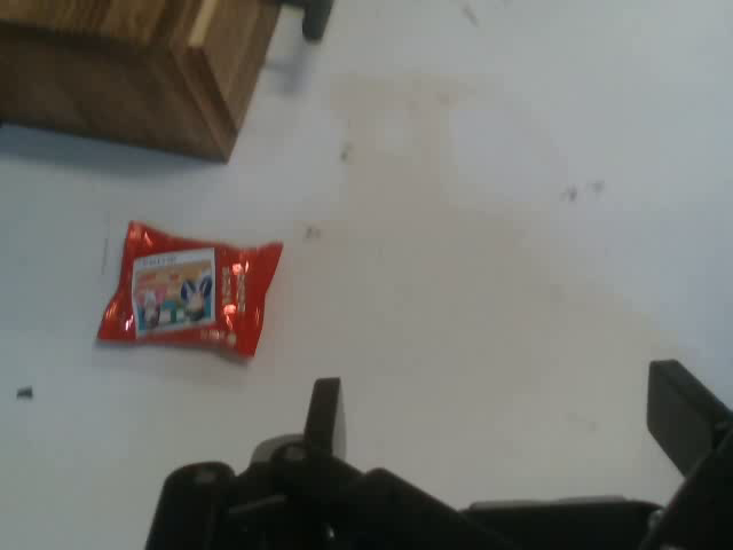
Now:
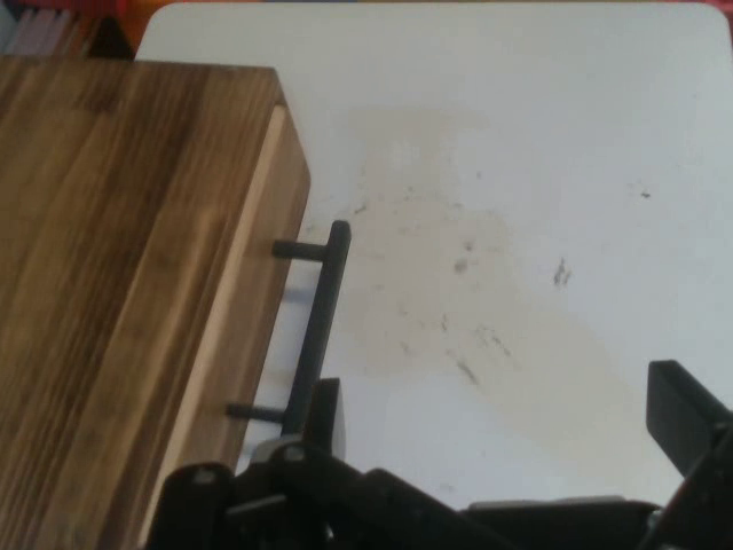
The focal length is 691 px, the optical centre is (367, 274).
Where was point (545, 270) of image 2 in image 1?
out of view
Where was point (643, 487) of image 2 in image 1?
[609, 106]
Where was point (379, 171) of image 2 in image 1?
out of view
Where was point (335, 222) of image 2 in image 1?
out of view
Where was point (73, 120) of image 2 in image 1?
out of view
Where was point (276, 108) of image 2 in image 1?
out of view
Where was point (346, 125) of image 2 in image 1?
out of view
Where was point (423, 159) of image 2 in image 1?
out of view
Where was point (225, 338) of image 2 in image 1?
out of view
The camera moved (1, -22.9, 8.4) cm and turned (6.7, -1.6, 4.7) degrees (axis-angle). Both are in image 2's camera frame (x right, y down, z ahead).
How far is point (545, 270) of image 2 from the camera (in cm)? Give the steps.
In image 1: out of view, so can't triangulate
Depth: about 56.1 cm
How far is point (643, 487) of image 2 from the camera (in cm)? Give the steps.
In image 1: (609, 106)
Lens distortion: small
Without the rotation = (609, 106) rotated by (-6.7, 1.6, -4.7) degrees = (614, 169)
Disparity in y = 169 - 487 = -318 px
Pixels from centre = 169 - 274 = -105 px
Depth = (focal length * move down - pixels from centre * move ahead) / disparity = (691 * (-22.9) - (-105) * 8.4) / (-318) = (-15823.9 - (-882)) / (-318) = -14941.9 / (-318) = 47.0 cm
